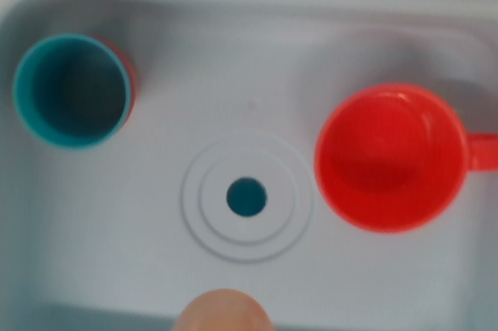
> Let me check the distance from the drain at (249,185) to the red mug at (395,151).
2.6 inches
> how wide is the drain at (249,185), more than 5 inches? Yes or no?
No
> What's the camera's distance to the drain at (249,185)?
14.9 inches
> Please report the distance between the lens and the red mug.
14.5 inches
